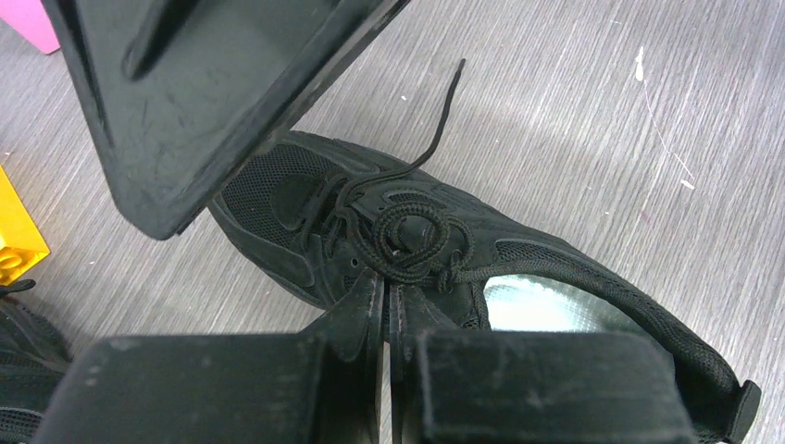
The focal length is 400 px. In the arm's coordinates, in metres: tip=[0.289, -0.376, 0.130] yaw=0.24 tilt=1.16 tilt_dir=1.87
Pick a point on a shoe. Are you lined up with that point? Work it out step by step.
Shoe: pixel (25, 379)
Where the gripper would land if lowered straight down: (408, 300)
Offset right in the image: about -0.173 m
Offset up in the image: about -0.044 m
Image right, in the arm's axes = (cos(yaw), sin(yaw)) = (cos(0.24), sin(0.24)) = (0.971, 0.238)
Image up, in the arm's axes = (-sin(yaw), cos(yaw)) = (-0.238, 0.971)
Move = offset right * image right + offset up * image up = -0.173 * (0.971, 0.238) + (-0.044) * (-0.238, 0.971) = (-0.158, -0.084) m
Goal = tip + move = (0.289, -0.376) + (-0.158, -0.084) = (0.131, -0.460) m
Distance to move = sqrt((-0.158)^2 + (-0.084)^2) = 0.179 m
Lined up (within 0.02 m)? 0.179 >= 0.02, so no
